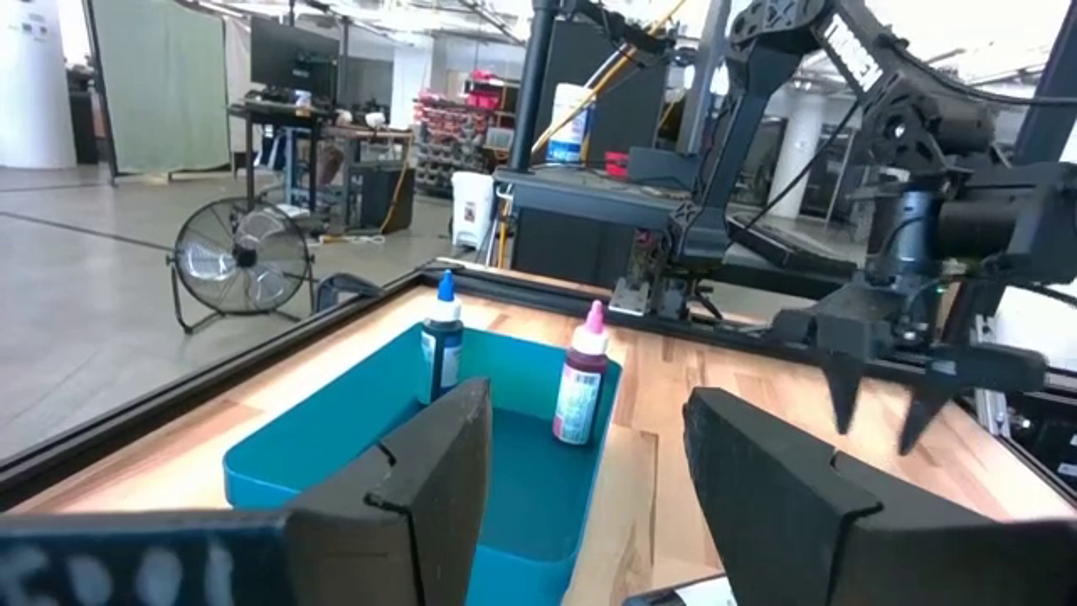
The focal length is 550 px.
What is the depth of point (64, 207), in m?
3.083
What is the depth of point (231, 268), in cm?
210.2
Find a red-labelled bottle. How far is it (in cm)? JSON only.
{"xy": [584, 361], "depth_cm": 41.2}
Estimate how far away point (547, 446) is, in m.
0.437
